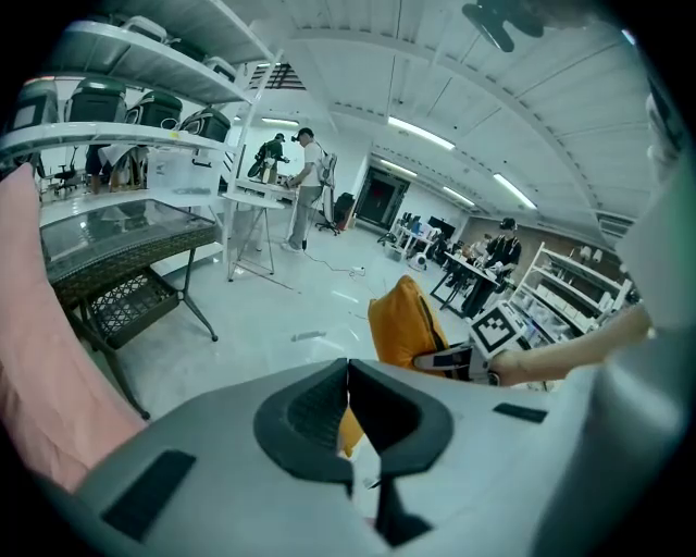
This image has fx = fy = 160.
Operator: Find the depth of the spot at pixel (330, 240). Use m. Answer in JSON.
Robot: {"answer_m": 3.4}
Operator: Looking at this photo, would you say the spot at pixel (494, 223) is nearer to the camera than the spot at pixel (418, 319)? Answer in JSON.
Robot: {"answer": false}
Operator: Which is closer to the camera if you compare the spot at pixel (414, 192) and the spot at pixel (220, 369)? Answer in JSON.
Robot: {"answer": "spot at pixel (220, 369)"}
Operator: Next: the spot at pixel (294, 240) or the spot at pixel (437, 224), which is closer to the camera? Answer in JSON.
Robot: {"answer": "spot at pixel (294, 240)"}
